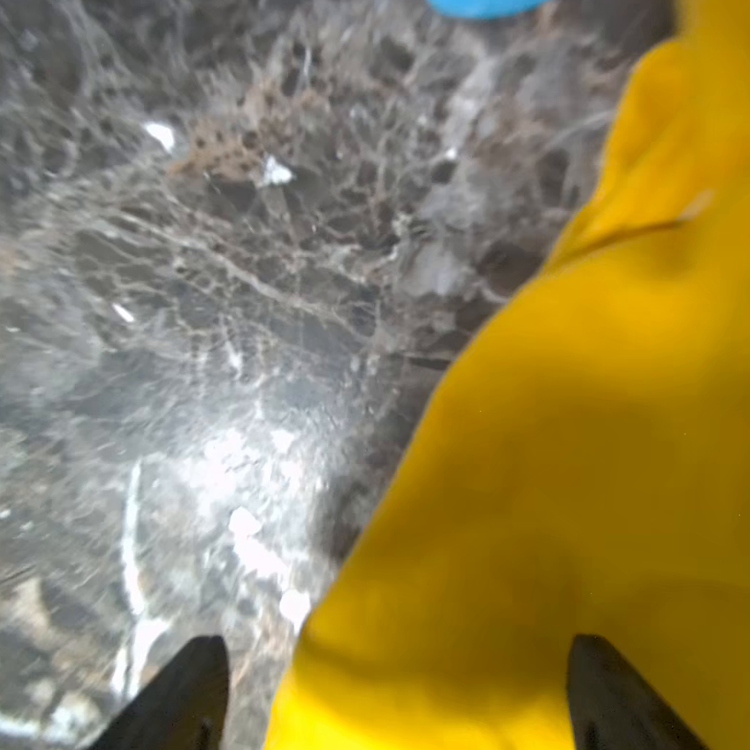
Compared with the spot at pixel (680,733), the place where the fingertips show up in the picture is higher.
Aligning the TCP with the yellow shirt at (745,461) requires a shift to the right.
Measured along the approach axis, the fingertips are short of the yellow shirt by 11 mm.
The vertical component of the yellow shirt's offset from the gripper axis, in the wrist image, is 35 mm up.
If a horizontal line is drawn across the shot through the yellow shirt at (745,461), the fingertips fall below it.
